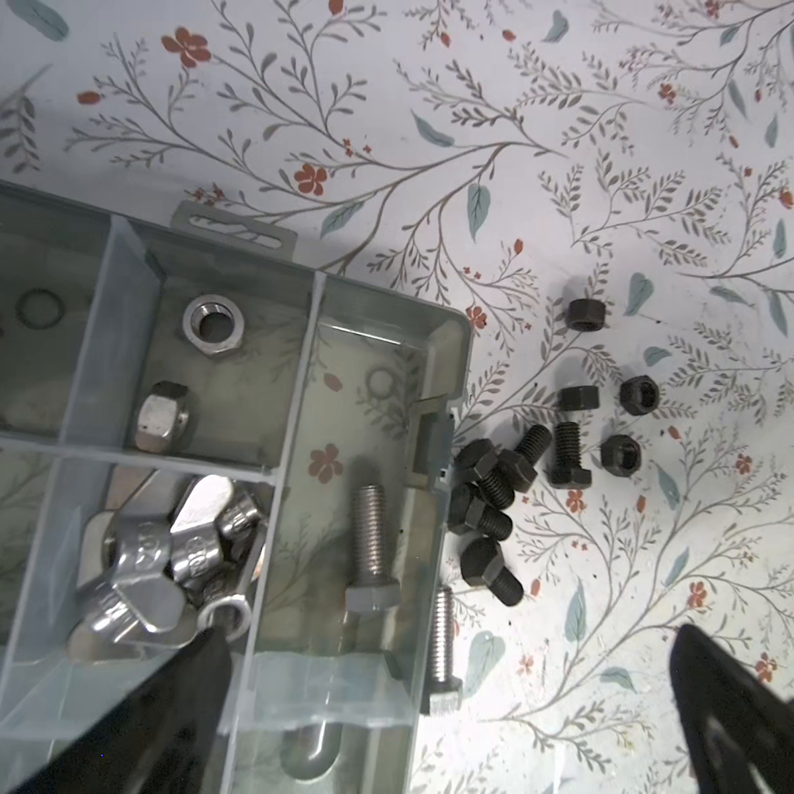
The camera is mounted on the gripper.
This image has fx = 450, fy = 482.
the screw at <442, 693> offset from fingertips: 0.001 m to the left; 0.116 m down; 0.064 m forward.
camera-to-silver bolt at <376, 591> distance: 0.189 m.
gripper lateral delta to the silver bolt at <376, 591>: 0.029 m to the left.
